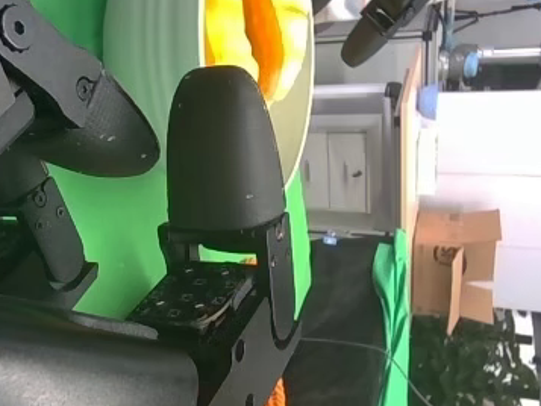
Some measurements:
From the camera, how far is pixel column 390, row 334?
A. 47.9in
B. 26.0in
A
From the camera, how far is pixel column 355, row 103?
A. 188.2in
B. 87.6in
B
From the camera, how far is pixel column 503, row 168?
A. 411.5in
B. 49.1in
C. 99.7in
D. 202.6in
C
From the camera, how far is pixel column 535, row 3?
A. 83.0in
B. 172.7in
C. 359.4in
B
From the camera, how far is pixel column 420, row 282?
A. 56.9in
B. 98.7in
B
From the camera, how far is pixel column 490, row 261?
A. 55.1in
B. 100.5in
B
